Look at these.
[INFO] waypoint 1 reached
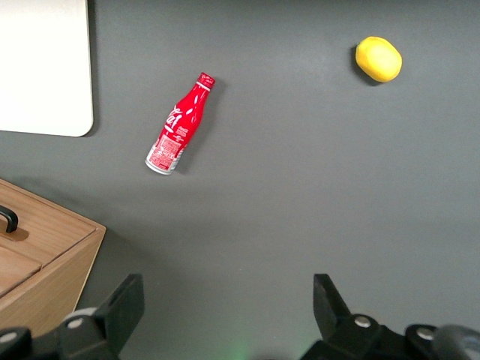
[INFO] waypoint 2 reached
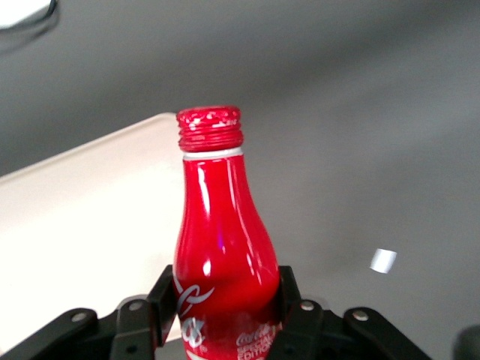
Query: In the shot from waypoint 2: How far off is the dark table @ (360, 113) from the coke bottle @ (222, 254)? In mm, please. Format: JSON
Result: {"answer_mm": 272}
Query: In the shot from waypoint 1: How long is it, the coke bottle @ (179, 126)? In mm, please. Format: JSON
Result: {"answer_mm": 185}
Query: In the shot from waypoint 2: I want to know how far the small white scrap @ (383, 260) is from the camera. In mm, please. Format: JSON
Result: {"answer_mm": 345}
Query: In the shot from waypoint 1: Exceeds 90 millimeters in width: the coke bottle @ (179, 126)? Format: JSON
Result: {"answer": false}
